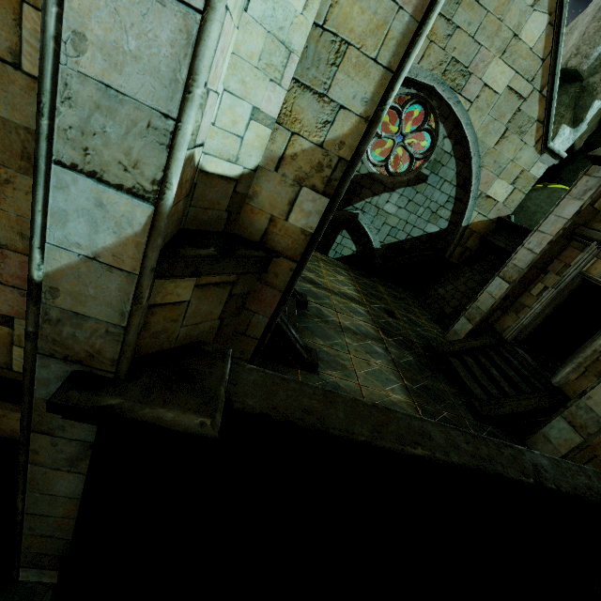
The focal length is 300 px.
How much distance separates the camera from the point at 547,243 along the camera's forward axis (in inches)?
336

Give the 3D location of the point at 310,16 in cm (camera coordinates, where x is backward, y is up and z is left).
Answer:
(-252, 238, -8)

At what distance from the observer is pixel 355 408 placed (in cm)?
404

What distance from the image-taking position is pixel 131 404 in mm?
2650

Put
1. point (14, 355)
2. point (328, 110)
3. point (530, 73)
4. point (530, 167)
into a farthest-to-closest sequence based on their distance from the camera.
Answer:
1. point (530, 167)
2. point (530, 73)
3. point (14, 355)
4. point (328, 110)

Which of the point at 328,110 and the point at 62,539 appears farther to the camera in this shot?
the point at 62,539

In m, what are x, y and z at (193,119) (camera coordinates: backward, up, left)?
(-1.81, 1.09, 0.64)

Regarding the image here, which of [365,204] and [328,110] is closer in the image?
[328,110]

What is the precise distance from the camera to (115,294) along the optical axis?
235 cm

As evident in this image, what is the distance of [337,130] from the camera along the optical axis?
298cm

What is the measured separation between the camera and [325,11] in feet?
8.32

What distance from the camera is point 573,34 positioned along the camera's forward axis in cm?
1452

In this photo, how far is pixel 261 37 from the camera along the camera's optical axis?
7.71 ft

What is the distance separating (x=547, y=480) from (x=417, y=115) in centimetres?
1675

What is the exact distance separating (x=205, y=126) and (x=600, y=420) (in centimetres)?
879

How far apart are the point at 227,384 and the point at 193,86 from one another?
2.73 m

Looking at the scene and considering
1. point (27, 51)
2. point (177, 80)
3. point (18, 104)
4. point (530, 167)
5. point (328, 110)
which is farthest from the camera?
point (530, 167)

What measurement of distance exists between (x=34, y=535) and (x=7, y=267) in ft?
12.7

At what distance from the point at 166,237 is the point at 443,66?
460 inches

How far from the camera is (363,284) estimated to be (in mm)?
11898

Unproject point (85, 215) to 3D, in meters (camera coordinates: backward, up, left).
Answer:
(-2.04, 0.58, 1.46)

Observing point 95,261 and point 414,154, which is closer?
point 95,261

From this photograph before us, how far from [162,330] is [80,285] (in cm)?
96
